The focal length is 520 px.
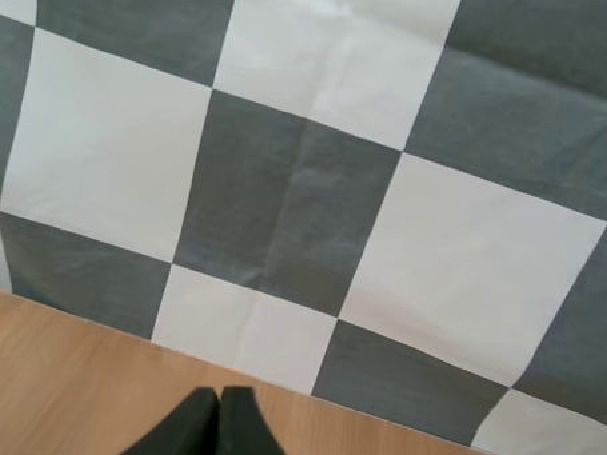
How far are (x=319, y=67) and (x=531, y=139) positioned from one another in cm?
15.4

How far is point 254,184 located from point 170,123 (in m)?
0.08

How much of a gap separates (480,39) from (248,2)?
158mm

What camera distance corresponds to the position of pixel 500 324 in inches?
16.34

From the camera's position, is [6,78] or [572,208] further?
[6,78]

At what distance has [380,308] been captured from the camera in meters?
0.44

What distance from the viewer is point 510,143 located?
36.5cm

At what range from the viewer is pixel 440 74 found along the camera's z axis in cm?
36.1

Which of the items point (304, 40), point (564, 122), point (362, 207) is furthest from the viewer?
point (362, 207)

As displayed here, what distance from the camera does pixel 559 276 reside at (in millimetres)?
389

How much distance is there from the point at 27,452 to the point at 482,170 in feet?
1.26

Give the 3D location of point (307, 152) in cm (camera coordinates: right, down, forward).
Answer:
(0.3, -5.7, 40.3)

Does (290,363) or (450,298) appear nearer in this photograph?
(450,298)

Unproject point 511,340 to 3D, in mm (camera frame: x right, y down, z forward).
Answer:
(168, 92, 418)

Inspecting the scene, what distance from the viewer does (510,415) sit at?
45.1 centimetres

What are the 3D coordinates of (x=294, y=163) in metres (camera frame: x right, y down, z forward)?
(-0.008, -0.049, 0.408)

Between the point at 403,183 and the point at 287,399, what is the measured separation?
22.0 cm

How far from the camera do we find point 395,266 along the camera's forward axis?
0.42m

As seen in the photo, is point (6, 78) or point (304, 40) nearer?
point (304, 40)

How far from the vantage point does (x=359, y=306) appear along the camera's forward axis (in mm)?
442

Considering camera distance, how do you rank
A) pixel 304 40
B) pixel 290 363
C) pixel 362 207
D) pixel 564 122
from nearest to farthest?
pixel 564 122 → pixel 304 40 → pixel 362 207 → pixel 290 363

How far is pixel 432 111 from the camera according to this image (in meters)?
0.37

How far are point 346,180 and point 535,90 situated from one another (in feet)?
0.46
